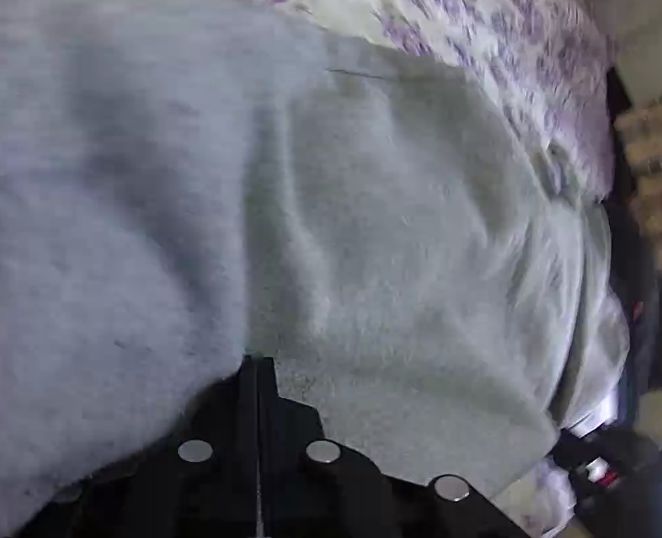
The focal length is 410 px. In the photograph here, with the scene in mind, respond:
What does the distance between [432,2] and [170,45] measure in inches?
12.49

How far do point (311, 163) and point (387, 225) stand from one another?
0.033 m

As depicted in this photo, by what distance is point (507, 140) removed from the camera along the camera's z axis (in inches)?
7.05

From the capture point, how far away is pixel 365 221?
0.436 feet

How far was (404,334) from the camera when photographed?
14.3cm

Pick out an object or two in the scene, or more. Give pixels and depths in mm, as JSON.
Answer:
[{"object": "pants", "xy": [119, 165], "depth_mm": 83}]

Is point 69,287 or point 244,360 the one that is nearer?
point 69,287

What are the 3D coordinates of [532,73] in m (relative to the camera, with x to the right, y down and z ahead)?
(0.343, -0.307, 0.554)

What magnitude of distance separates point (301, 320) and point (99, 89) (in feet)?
0.270

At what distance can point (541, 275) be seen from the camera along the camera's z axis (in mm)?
221

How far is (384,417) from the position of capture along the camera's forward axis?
0.134 metres

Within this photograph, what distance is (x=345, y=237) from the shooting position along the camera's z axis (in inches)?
5.05

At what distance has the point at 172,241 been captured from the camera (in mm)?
90

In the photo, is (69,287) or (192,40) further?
(192,40)

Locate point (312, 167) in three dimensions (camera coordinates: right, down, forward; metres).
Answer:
(-0.005, -0.031, 0.125)

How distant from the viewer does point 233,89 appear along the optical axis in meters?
0.108

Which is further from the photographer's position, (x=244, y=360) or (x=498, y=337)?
(x=498, y=337)
